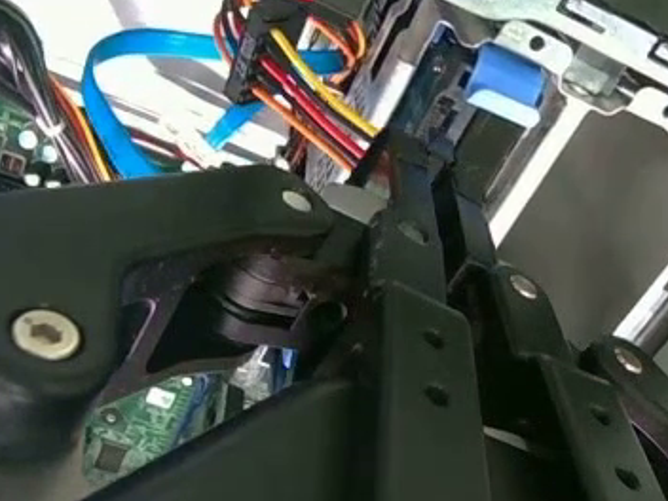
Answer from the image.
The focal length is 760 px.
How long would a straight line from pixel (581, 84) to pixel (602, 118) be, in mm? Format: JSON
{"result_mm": 120}
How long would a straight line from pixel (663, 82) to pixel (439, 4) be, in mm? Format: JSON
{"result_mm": 54}
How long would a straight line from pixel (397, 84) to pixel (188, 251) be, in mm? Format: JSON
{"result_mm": 98}
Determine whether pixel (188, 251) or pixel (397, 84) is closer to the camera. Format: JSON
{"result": "pixel (188, 251)"}
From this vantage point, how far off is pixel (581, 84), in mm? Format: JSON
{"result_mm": 165}
